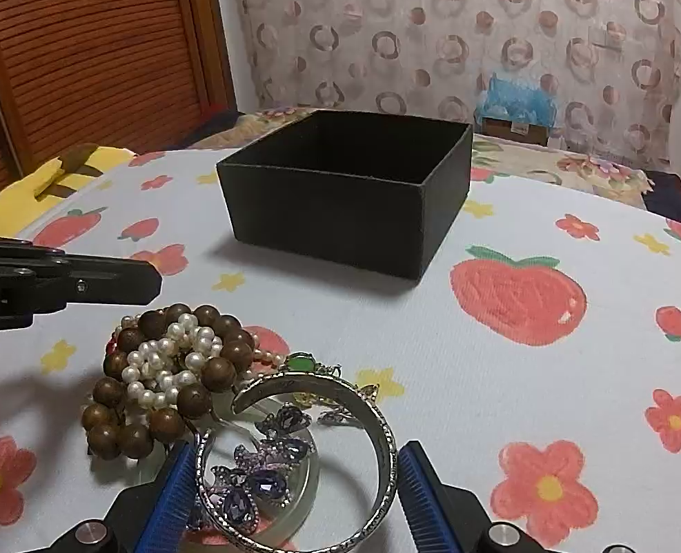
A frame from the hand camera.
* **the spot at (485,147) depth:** 1217 mm
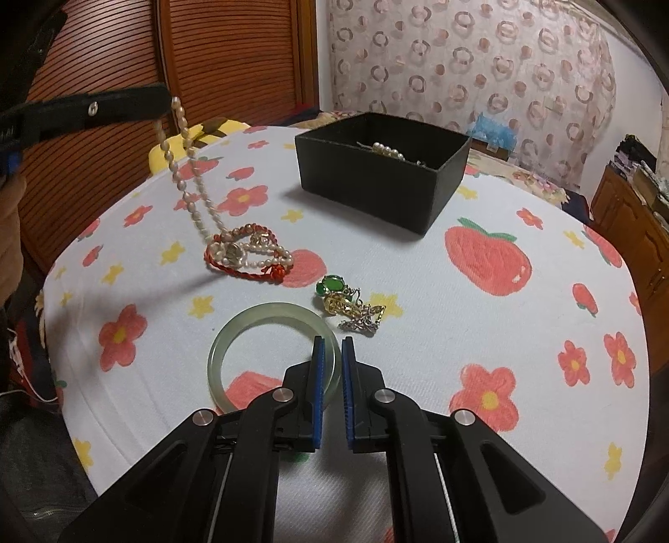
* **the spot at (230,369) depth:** 127 mm
